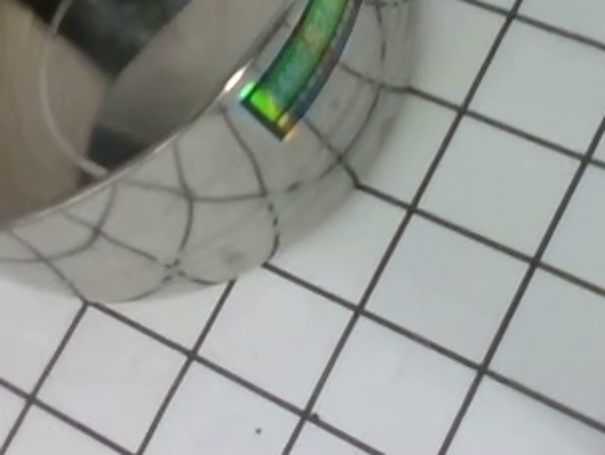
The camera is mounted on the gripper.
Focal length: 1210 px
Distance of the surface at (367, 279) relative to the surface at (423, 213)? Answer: The distance is about 0.030 m.
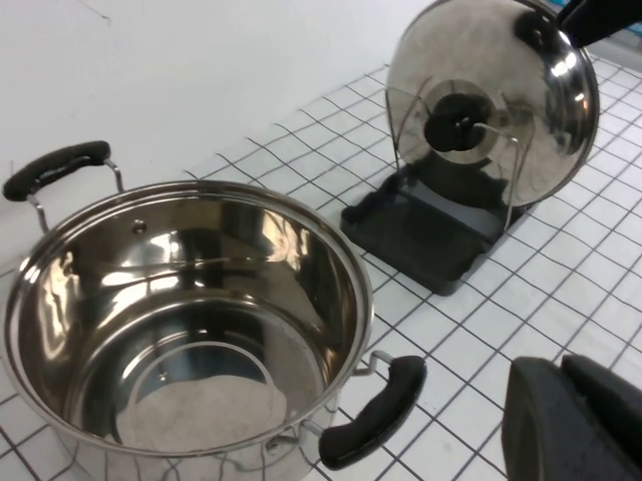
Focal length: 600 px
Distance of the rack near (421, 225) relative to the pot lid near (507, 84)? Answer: The distance is about 0.186 m.
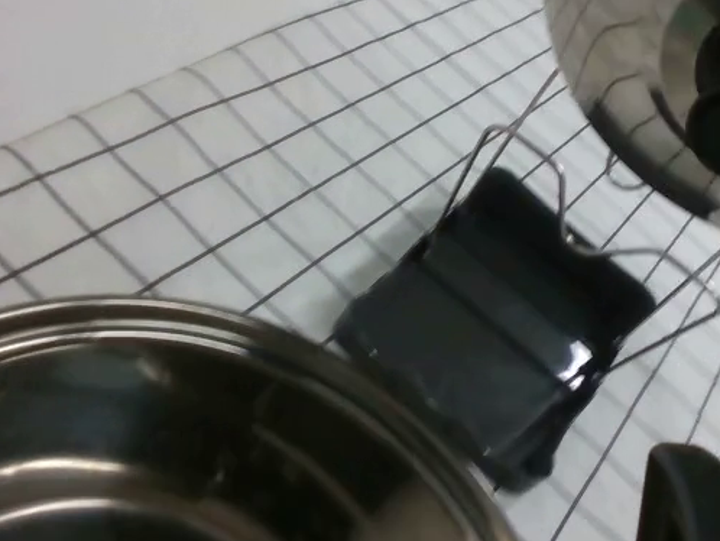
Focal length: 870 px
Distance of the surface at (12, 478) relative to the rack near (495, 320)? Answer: The distance is about 0.316 m.
